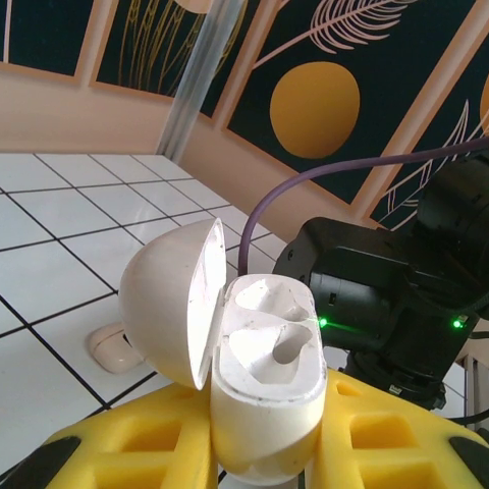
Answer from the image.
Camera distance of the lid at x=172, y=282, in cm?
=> Looking through the camera, the lid at x=172, y=282 is about 6.8 cm away.
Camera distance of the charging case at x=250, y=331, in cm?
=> Looking through the camera, the charging case at x=250, y=331 is about 7.5 cm away.
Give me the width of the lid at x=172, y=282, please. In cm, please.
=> The real-world width of the lid at x=172, y=282 is close to 1.8 cm.
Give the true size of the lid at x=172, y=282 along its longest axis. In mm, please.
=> The length of the lid at x=172, y=282 is about 28 mm.
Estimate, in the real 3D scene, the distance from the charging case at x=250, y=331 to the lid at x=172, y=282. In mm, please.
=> The estimated distance from the lid at x=172, y=282 to the charging case at x=250, y=331 is 18 mm.
